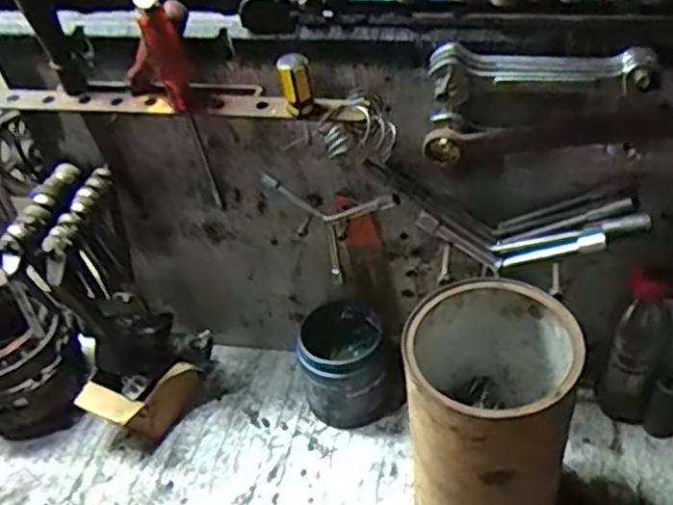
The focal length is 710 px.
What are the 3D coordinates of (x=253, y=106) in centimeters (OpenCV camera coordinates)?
(-6.6, -11.6, 57.1)

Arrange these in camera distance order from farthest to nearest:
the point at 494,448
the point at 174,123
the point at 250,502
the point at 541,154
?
the point at 250,502
the point at 174,123
the point at 541,154
the point at 494,448

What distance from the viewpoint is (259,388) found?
0.802 m

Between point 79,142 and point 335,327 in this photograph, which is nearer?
point 79,142

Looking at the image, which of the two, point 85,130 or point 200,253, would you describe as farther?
point 200,253

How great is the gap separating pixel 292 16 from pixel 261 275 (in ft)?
0.965

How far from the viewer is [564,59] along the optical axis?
500 mm

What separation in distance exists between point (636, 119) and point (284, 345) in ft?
1.502

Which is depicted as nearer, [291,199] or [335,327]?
[291,199]

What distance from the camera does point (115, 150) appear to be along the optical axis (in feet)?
2.202

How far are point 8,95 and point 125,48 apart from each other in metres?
0.107

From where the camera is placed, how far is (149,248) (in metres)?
0.748

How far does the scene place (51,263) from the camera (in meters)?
0.606

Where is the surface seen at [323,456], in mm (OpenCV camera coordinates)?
(-13, 207, 722)

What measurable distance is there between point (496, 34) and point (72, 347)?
53.9 centimetres

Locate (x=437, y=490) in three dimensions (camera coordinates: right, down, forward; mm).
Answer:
(80, 187, 556)

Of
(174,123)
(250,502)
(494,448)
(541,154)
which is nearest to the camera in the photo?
(494,448)

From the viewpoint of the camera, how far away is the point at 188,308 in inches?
31.10

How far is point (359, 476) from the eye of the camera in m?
0.699

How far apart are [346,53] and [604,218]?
0.242 meters

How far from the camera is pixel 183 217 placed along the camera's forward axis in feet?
2.342

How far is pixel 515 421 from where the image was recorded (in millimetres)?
466

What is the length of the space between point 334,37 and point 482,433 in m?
0.315
